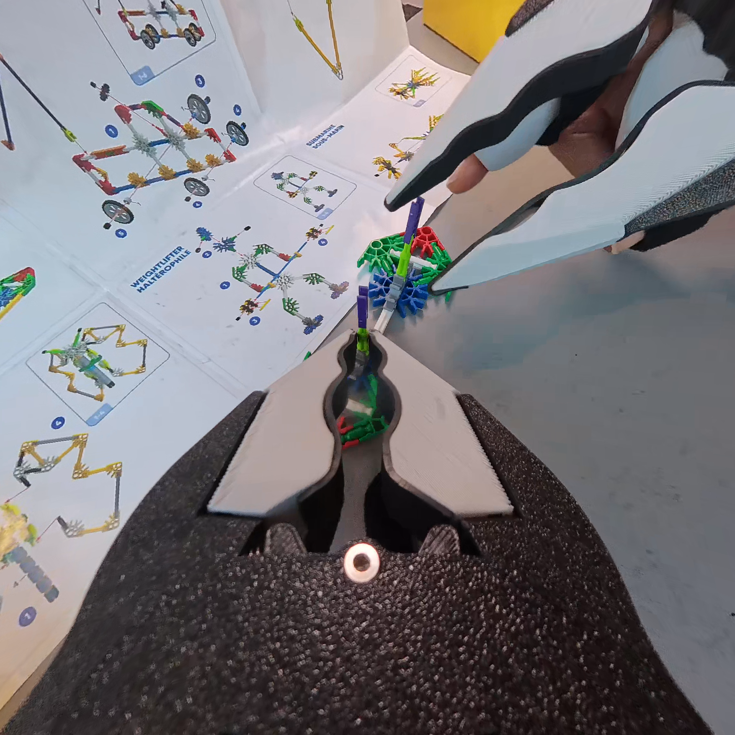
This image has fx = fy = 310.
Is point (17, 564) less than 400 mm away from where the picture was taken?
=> Yes
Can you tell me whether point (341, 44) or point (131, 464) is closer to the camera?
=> Point (131, 464)
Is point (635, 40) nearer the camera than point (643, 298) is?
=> Yes
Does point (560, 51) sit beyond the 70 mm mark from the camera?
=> Yes
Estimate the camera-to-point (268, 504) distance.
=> 65 mm
